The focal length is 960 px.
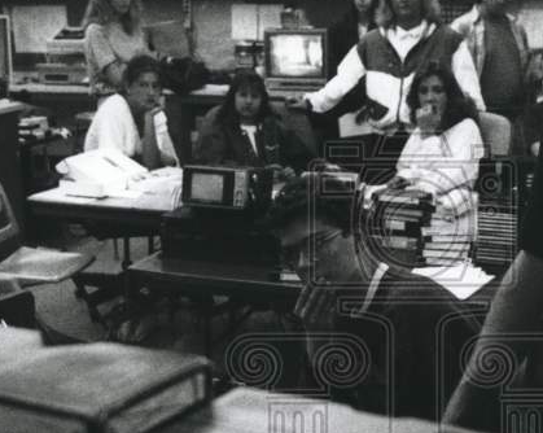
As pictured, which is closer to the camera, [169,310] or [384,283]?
[384,283]

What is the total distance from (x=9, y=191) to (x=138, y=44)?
255 cm

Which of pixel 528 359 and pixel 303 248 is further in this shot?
pixel 303 248

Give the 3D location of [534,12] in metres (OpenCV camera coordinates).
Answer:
(2.04, -1.59, 7.28)

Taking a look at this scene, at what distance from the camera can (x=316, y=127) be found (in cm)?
609

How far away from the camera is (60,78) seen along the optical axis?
27.3ft

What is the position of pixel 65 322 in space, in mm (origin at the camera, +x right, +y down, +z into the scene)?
(-541, 283, 2667)

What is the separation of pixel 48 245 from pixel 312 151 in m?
2.50

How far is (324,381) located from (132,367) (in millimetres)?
1382

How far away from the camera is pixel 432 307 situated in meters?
1.95

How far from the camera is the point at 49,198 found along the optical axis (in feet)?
12.6

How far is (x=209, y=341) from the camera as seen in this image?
304cm

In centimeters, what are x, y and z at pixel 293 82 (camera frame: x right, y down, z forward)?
(18, -102, 739)

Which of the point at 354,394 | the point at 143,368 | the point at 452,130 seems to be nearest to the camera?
the point at 143,368

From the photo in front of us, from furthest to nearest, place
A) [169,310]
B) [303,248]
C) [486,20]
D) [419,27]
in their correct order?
[486,20], [419,27], [169,310], [303,248]

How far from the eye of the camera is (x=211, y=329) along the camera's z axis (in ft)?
10.4

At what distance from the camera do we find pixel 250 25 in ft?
27.1

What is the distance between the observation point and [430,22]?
5.32 meters

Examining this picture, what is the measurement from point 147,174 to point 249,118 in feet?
2.57

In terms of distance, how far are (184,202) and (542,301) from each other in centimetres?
194

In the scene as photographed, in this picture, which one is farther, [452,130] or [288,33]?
[288,33]

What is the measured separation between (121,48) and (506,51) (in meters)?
2.71

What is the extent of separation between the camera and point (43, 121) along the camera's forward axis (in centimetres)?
593
